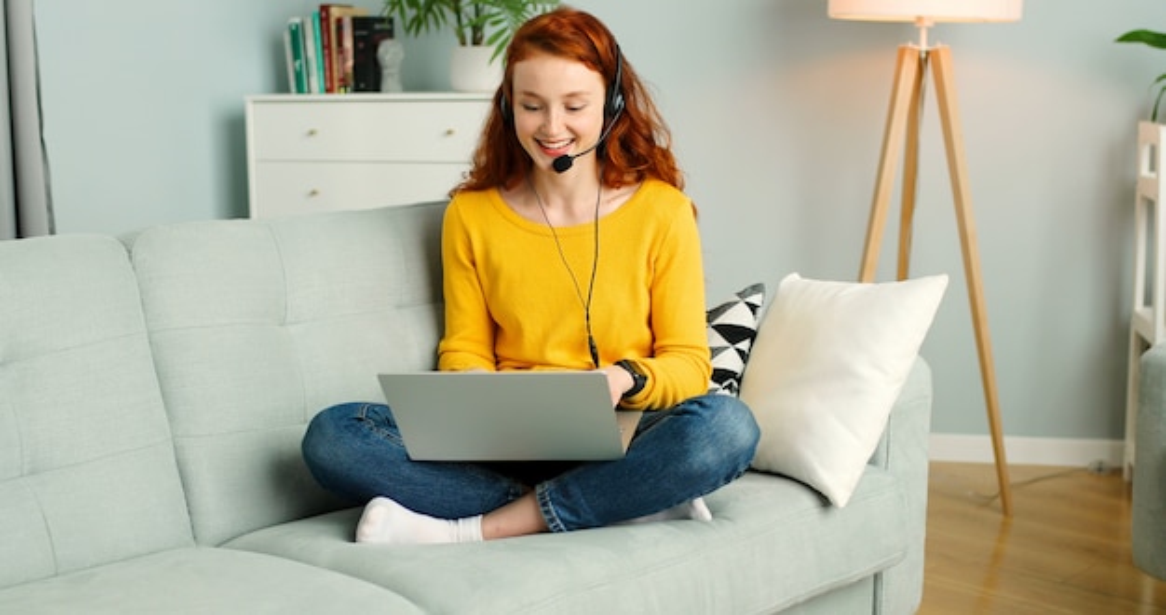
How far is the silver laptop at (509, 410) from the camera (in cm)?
192.6
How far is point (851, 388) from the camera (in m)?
2.24
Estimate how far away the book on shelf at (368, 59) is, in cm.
408.2
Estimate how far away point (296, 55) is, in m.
4.12
